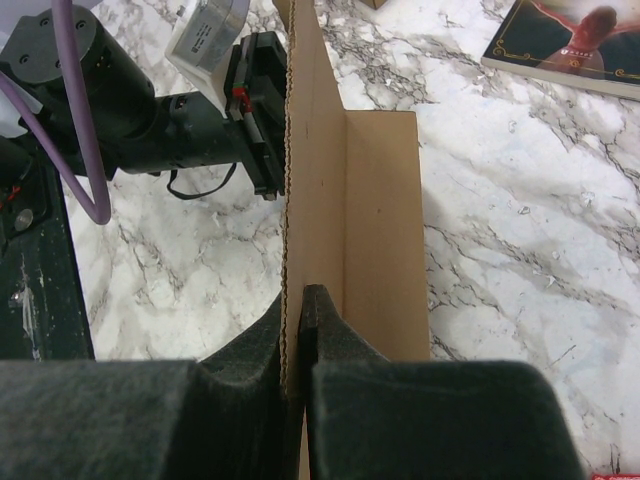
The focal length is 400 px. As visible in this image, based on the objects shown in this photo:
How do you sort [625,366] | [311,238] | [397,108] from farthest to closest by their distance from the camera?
1. [397,108]
2. [625,366]
3. [311,238]

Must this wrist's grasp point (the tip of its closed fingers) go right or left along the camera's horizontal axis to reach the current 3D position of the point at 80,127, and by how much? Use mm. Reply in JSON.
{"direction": "left", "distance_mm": 134}

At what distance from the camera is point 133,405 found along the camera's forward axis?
3.2 cm

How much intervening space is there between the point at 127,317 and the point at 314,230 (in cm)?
33.3

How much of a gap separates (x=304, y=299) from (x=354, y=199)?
4.65 inches

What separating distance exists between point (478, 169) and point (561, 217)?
7.5 cm

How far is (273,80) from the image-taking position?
279 millimetres

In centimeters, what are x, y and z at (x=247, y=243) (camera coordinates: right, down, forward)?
(-7.2, 0.2, 38.3)

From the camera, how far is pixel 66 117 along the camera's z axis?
24.8cm

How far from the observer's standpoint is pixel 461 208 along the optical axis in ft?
1.074

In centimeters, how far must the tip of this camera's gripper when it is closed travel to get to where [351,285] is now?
6.6

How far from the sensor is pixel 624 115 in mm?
311

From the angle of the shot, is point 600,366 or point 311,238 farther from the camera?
point 600,366

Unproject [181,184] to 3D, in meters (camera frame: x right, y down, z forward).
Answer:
(-0.156, -0.064, 0.436)

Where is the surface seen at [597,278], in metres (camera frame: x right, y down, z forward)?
(0.198, 0.026, 0.279)

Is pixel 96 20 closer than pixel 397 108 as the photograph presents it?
Yes

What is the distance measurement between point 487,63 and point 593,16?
0.292 feet

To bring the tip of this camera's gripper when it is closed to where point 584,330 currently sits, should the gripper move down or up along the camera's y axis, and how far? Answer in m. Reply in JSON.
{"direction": "down", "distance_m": 0.044}

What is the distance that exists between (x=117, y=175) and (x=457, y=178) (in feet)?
1.281

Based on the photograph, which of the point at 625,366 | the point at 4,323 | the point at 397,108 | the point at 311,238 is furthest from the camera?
the point at 4,323

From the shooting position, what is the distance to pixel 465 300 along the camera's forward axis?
0.303m

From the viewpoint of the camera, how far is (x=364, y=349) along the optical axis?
84mm

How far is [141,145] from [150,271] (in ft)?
0.550

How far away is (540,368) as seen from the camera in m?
0.273

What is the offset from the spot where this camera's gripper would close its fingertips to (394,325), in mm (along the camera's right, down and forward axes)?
(44, 25, 54)

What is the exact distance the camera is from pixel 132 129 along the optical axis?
0.872ft

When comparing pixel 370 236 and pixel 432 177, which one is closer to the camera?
pixel 370 236
